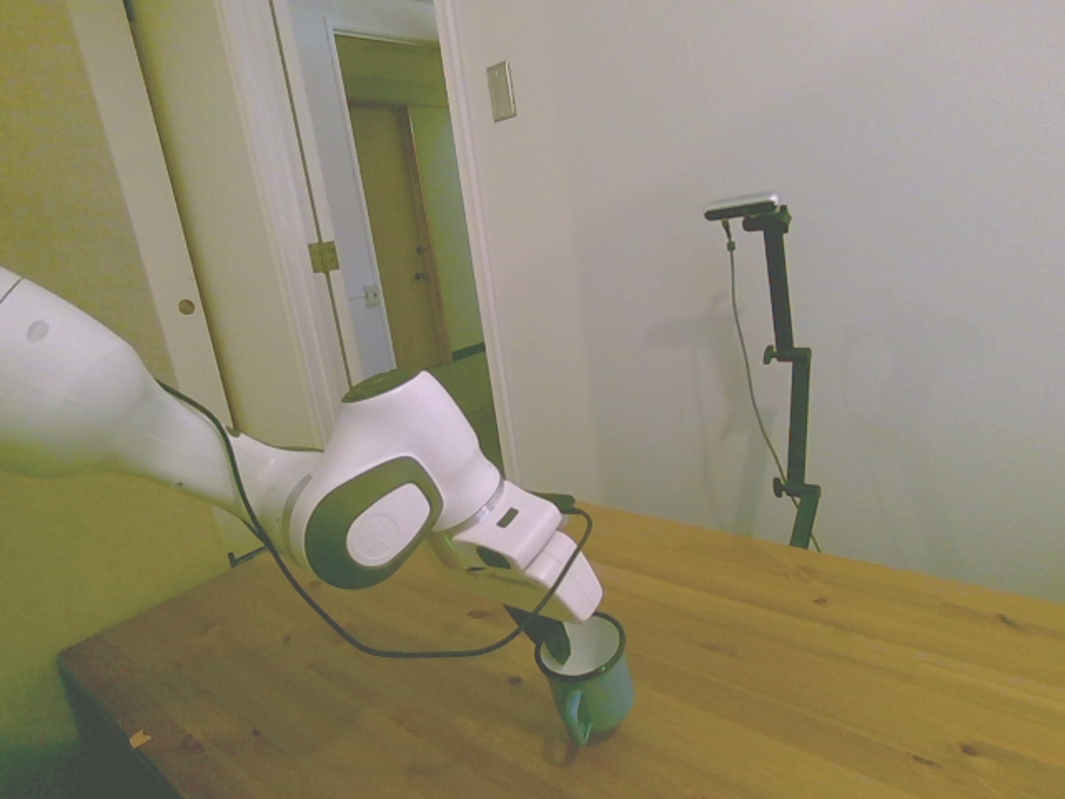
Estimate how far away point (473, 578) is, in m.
0.64
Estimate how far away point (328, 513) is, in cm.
46.7
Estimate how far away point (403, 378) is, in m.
0.51
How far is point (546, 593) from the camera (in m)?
0.56
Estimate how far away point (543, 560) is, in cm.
53.7
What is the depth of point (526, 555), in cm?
52.4
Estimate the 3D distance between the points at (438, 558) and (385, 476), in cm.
20.6
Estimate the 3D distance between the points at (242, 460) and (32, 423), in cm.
19.1
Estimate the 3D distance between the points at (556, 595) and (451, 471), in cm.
13.3
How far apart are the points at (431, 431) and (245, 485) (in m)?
0.17
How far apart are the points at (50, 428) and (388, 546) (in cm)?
22.3
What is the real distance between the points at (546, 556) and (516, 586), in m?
0.07
